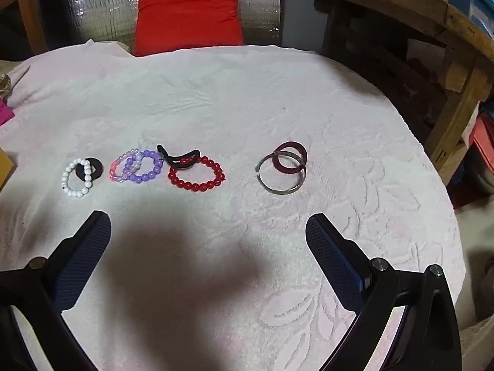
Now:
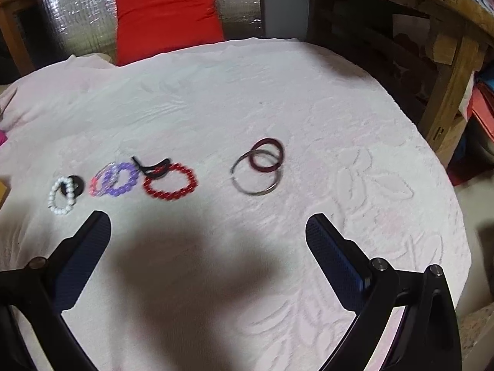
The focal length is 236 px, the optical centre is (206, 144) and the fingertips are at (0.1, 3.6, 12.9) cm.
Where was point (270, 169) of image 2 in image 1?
[293, 170]
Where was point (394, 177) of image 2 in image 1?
[403, 189]
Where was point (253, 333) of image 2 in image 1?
[276, 325]
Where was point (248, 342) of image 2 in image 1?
[272, 334]
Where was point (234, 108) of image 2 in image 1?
[258, 110]
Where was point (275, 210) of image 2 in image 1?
[299, 209]
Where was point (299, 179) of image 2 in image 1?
[320, 182]
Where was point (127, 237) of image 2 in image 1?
[149, 225]
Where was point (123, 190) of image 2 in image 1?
[147, 178]
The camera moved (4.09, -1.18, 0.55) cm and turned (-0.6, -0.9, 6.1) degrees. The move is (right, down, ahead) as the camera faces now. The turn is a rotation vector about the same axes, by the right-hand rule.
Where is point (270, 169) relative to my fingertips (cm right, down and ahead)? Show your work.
Same point in image 1: (293, 170)
Lens distortion: too large to triangulate
Estimated depth ≈ 28.1 cm
Right of the camera ≈ 7.9 cm
Down from the camera ≈ 3.0 cm
Offset = (right, down, depth) - fingertips = (7.9, 3.0, 28.1) - (0.1, 3.6, 12.9) = (7.8, -0.6, 15.2) cm
Between the fingers? no
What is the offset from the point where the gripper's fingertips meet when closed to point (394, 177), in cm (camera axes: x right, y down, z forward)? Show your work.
Same point in image 1: (403, 189)
Lens distortion: too large to triangulate
Estimated depth ≈ 22.8 cm
Right of the camera ≈ 24.0 cm
Down from the camera ≈ 4.1 cm
Offset = (right, down, depth) - fingertips = (24.0, 4.1, 22.8) - (0.1, 3.6, 12.9) = (23.9, 0.5, 9.9) cm
Between the fingers? no
